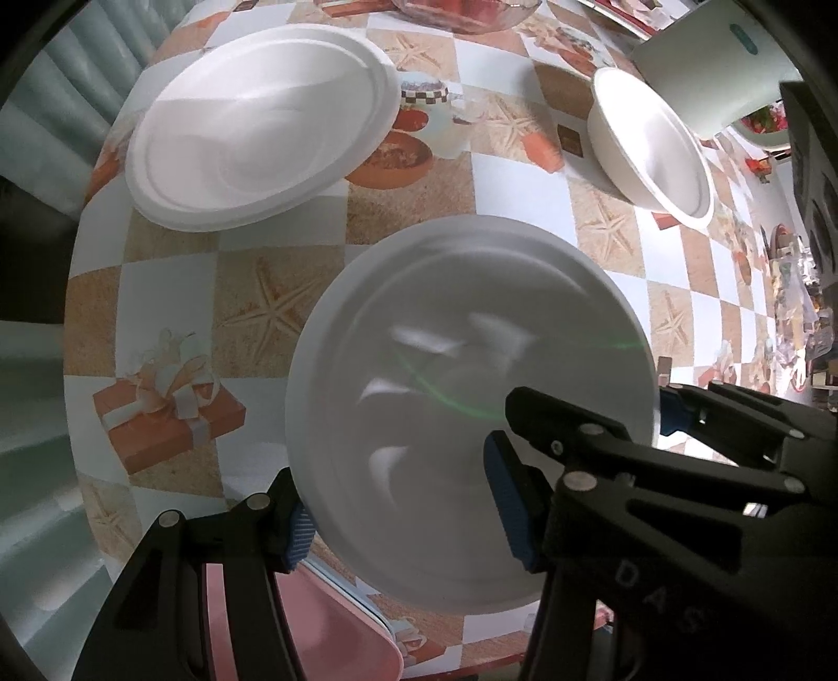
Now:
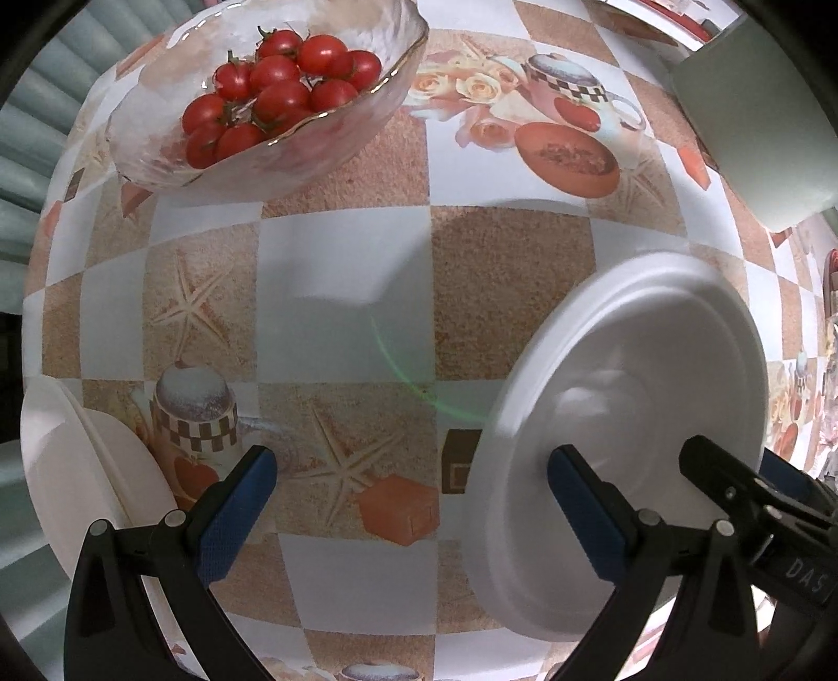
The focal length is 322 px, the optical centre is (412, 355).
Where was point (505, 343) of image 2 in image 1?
[570, 105]
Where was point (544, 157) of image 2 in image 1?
[570, 60]
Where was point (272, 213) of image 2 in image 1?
[459, 38]
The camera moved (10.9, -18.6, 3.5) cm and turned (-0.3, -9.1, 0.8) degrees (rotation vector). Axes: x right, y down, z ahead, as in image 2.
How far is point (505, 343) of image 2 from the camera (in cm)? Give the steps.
Same point in image 1: (570, 105)
Lens distortion: too large to triangulate
Estimated depth ≈ 10.7 cm
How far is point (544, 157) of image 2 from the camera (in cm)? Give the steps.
Same point in image 1: (570, 60)
Lens distortion: too large to triangulate
Estimated depth ≈ 10.6 cm
